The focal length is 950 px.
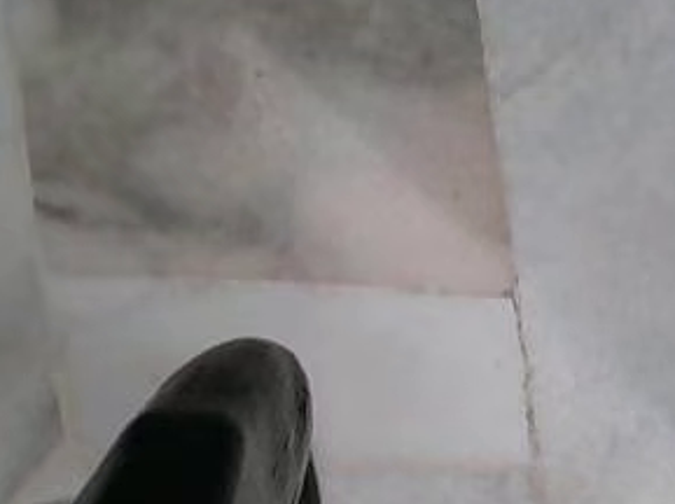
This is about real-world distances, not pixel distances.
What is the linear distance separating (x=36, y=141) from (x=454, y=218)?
0.294m

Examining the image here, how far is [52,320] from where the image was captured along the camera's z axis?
2.144ft

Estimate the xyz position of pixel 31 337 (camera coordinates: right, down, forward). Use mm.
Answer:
(-210, 59, 653)

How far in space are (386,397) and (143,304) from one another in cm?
17.9

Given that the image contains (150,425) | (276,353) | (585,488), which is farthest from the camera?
(585,488)

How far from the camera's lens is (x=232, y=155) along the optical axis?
659 millimetres

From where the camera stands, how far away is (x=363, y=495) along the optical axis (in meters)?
0.631

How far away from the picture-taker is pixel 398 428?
2.082ft

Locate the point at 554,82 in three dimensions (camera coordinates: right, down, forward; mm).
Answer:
(150, -116, 655)

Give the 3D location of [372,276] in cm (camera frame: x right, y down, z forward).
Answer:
(2.5, 1.7, 64.6)

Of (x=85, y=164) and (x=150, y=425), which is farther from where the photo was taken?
(x=85, y=164)

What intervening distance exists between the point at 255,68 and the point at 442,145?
0.458 feet

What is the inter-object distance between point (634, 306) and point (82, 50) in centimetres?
42.0

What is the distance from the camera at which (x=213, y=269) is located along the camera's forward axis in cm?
65.1

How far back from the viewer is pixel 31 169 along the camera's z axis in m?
0.664

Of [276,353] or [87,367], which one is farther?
[87,367]

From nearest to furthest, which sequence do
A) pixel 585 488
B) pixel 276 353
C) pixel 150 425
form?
pixel 150 425
pixel 276 353
pixel 585 488

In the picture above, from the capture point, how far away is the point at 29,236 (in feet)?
2.164

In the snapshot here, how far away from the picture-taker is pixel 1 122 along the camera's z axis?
2.191ft

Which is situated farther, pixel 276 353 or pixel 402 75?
pixel 402 75

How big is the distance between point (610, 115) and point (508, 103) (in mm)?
71

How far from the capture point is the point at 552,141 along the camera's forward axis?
650 millimetres

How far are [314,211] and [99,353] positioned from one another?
0.581ft
